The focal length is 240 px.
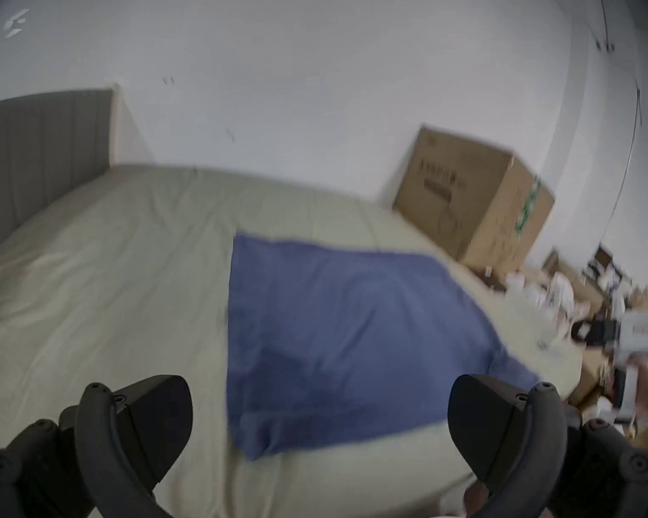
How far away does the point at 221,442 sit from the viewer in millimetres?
188

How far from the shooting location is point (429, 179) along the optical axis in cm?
107.8

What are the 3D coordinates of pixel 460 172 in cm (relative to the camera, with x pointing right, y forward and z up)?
(58.8, 89.4, 37.8)

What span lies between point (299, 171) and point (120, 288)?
96.8 cm

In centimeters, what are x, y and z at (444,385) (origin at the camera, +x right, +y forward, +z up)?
(20.9, 34.4, -21.5)

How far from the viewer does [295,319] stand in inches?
14.87

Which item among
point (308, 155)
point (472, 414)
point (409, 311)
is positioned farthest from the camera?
point (308, 155)

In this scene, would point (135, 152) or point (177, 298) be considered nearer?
point (177, 298)

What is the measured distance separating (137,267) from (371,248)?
0.61 metres

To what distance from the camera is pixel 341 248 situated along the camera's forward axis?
653 mm

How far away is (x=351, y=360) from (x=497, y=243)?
893 millimetres

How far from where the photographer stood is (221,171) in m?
0.98

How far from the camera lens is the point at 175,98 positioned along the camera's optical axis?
0.76 m

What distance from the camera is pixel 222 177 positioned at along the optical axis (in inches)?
36.06

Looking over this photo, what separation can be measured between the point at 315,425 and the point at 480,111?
1.75 m

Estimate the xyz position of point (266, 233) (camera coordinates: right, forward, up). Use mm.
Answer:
(-145, 597, 65)

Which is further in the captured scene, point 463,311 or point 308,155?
point 308,155

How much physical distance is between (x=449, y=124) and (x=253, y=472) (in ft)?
5.31

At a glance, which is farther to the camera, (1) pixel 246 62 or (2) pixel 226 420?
(1) pixel 246 62

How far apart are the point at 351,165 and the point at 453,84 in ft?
2.64

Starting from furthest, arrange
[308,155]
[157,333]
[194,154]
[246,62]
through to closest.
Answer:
[308,155] → [194,154] → [246,62] → [157,333]

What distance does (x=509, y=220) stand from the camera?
80.0cm

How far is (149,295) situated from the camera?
31.3 cm
